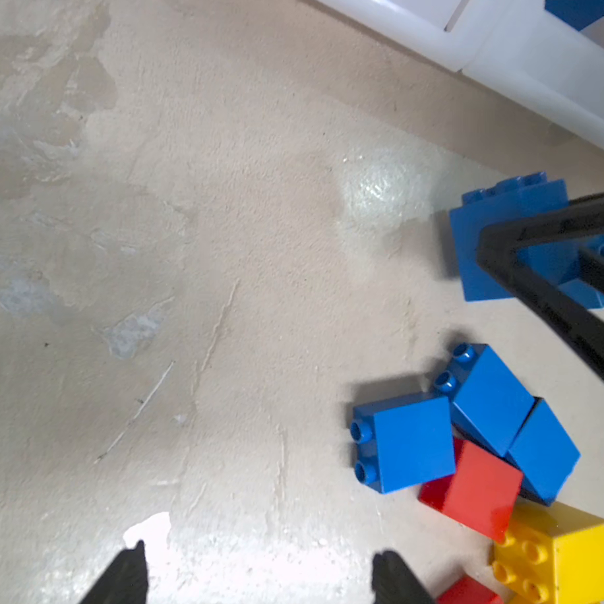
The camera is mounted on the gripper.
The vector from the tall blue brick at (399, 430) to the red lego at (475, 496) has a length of 5 centimetres.
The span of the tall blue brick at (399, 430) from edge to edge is 4 centimetres.
